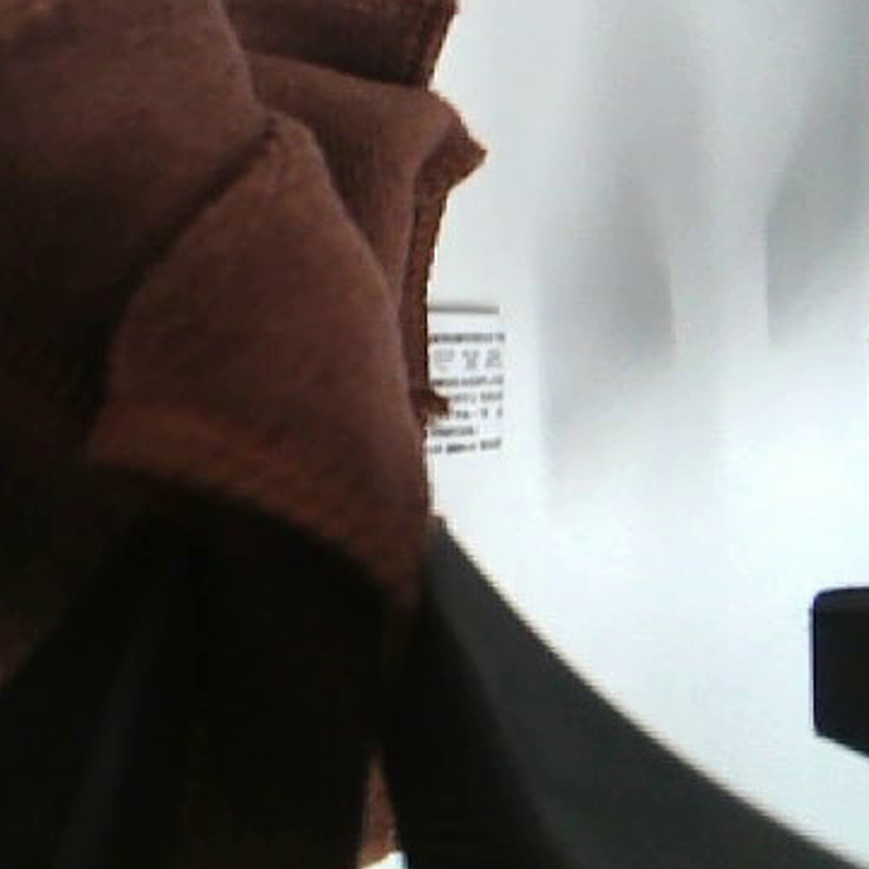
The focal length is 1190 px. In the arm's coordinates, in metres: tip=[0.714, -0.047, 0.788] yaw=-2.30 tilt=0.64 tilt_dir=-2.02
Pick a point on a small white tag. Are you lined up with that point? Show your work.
Small white tag: at (464, 331)
Going straight down, the gripper lands at: (65, 467)
Offset right in the image: about 0.076 m
Offset up in the image: about 0.008 m
Image right, in the arm's axes = (cos(yaw), sin(yaw)) = (cos(-2.30), sin(-2.30)) = (-0.666, -0.746)
Image up, in the arm's axes = (-sin(yaw), cos(yaw)) = (0.746, -0.666)
Move = offset right * image right + offset up * image up = 0.076 * (-0.666, -0.746) + 0.008 * (0.746, -0.666) = (-0.045, -0.062) m
New position = tip + move = (0.714, -0.047) + (-0.045, -0.062) = (0.669, -0.109) m
Distance to move = sqrt((-0.045)^2 + (-0.062)^2) = 0.077 m
Lined up (within 0.02 m)? 0.077 >= 0.02, so no
